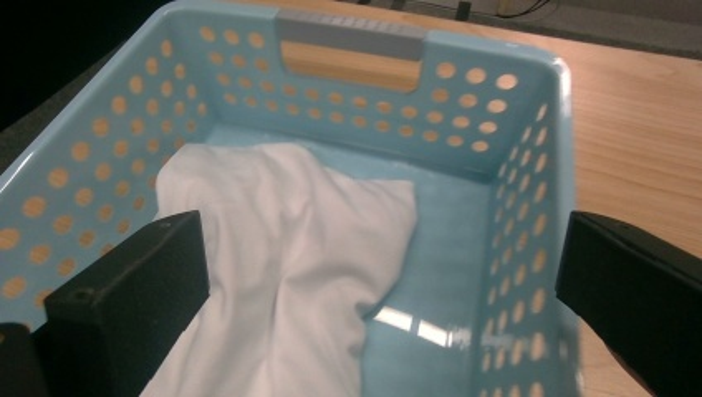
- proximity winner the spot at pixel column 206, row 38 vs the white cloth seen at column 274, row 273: white cloth seen at column 274, row 273
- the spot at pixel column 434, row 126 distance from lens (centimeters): 20.9
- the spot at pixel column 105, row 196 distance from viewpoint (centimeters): 17.8
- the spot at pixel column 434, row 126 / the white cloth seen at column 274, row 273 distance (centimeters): 12.1
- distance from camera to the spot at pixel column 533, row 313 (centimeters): 12.5
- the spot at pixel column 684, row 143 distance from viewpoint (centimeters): 23.7
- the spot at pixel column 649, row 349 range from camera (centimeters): 6.2
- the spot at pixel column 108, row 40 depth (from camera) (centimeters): 111.1
